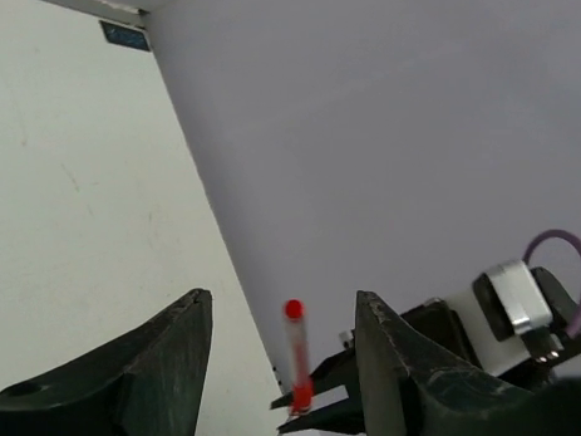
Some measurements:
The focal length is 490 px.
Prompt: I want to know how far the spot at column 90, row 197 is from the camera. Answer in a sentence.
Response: I'd say 59.2 cm.

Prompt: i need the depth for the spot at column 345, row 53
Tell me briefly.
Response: Estimated at 78.6 cm.

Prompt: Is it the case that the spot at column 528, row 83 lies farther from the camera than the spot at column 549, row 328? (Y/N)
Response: Y.

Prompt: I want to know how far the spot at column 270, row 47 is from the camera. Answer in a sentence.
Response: The spot at column 270, row 47 sits about 82.3 cm away.

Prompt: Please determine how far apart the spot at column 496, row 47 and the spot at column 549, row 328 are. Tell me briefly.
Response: Straight line: 54.7 cm.

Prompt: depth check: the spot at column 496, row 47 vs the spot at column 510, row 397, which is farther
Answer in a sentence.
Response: The spot at column 496, row 47 is deeper.

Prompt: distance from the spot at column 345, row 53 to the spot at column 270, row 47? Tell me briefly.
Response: Approximately 12.7 cm.

